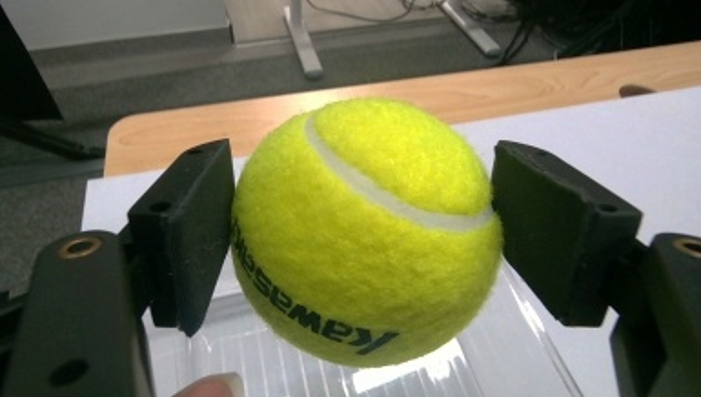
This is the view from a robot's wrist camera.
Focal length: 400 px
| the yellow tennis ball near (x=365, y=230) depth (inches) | 3.0 |
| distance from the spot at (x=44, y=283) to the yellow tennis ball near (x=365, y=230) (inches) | 2.2 |
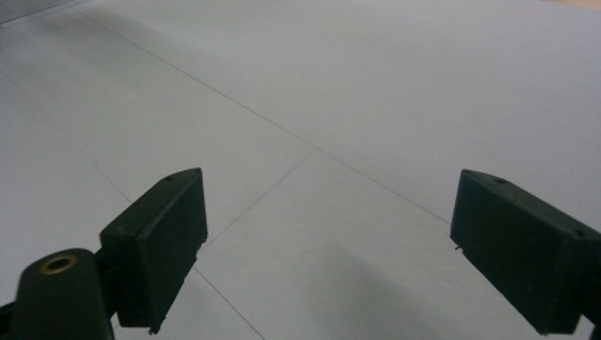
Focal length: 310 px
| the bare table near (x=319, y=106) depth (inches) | 8.3 |
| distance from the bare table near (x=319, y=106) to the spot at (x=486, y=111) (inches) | 4.4 |
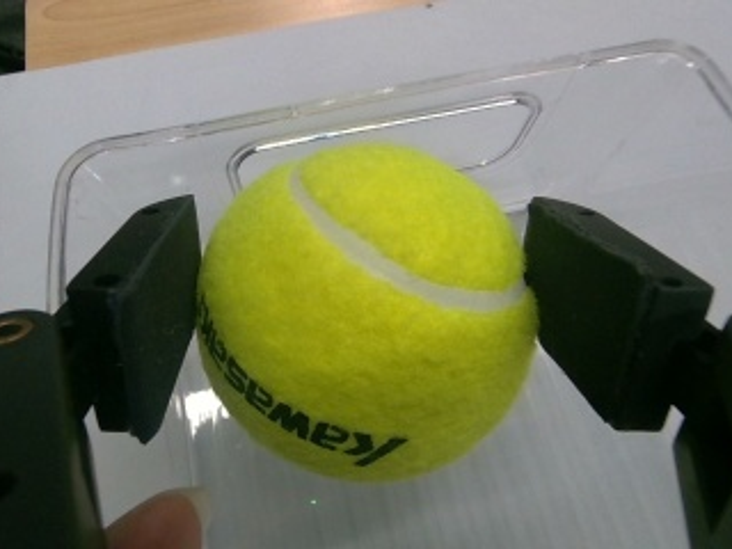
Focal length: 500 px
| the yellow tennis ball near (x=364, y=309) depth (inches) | 3.0 |
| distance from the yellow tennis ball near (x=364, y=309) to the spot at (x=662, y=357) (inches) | 1.9 |
